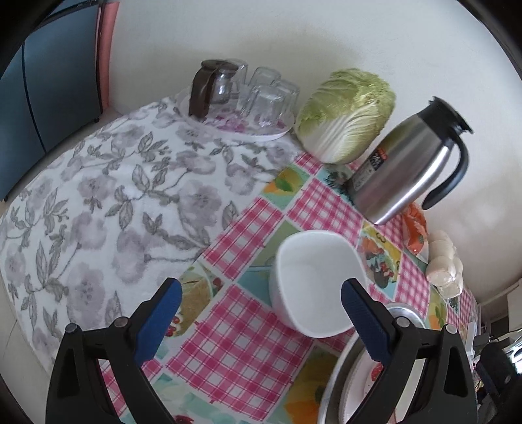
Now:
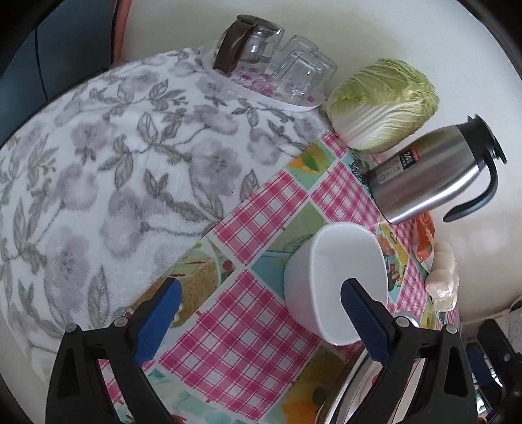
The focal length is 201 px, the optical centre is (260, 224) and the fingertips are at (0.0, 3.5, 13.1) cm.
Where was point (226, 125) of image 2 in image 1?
[205, 166]
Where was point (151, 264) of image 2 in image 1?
[155, 286]
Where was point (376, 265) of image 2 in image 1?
[351, 265]
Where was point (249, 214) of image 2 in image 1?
[231, 239]
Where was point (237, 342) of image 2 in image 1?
[233, 346]
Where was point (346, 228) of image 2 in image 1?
[310, 235]
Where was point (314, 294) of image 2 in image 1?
[287, 300]
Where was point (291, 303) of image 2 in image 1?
[277, 309]
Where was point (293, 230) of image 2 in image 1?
[272, 246]
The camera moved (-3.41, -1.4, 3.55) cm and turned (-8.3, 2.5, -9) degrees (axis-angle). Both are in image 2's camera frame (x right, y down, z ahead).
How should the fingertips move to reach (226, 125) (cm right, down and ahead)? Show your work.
In image 1: (205, 166)
Lens distortion: large, but it has little effect on this depth
Without the rotation = (205, 166) rotated by (8.3, -2.5, 9) degrees = (205, 123)
Disparity in x = 205 − 226 = -21 px
Pixels from centre = 205 − 260 = -55 px
Depth = (focal length × move right − pixels from centre × move ahead) / disparity = (201 × (-3.41) − (-55) × 3.55) / (-21) = (-685.41 − (-195.25)) / (-21) = -490.16 / (-21) = 23.3 cm
Right of the camera ≈ -4.4 cm
Down from the camera ≈ -12.8 cm
Offset = (right, down, depth) − fingertips = (-4.4, -12.8, 23.3) − (0.0, 3.5, 13.1) = (-4.4, -16.3, 10.2) cm
Would closing now pinch that exact spot? no
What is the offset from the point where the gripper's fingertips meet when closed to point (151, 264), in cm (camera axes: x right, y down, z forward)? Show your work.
In image 1: (155, 286)
Lens distortion: too large to triangulate
Estimated depth ≈ 15.5 cm
Right of the camera ≈ -9.5 cm
Down from the camera ≈ 3.5 cm
Offset = (right, down, depth) − fingertips = (-9.5, 3.5, 15.5) − (0.0, 3.5, 13.1) = (-9.5, 0.0, 2.4) cm
Would closing now pinch that exact spot? no
